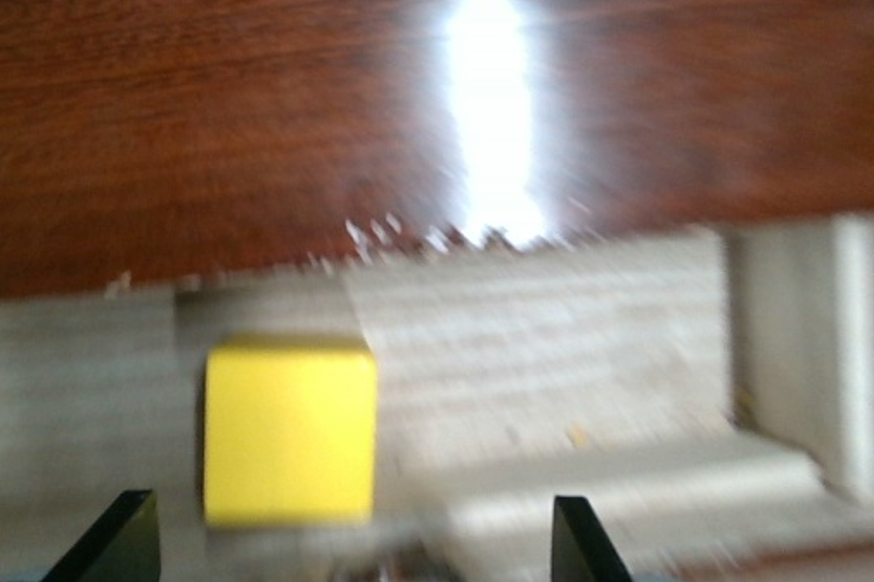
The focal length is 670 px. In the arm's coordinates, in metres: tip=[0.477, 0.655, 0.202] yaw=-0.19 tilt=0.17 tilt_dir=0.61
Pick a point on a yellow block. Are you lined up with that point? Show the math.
Yellow block: pixel (288, 399)
Where the gripper would land: (353, 461)
Error right in the picture ≈ -0.019 m
Error up in the picture ≈ 0.021 m
Picture right, in the arm's axes = (cos(yaw), sin(yaw)) = (cos(-0.19), sin(-0.19)) = (0.982, -0.189)
Picture up, in the arm's axes = (-sin(yaw), cos(yaw)) = (0.189, 0.982)
Move = error right · picture right + error up · picture up = -0.019 · (0.982, -0.189) + 0.021 · (0.189, 0.982) = (-0.015, 0.024) m
Target = tip + move = (0.477, 0.655) + (-0.015, 0.024) = (0.462, 0.679) m
Distance to move = √((-0.015)² + 0.024²) = 0.028 m
Lined up (within 0.02 m)? 0.028 ≥ 0.02, so no
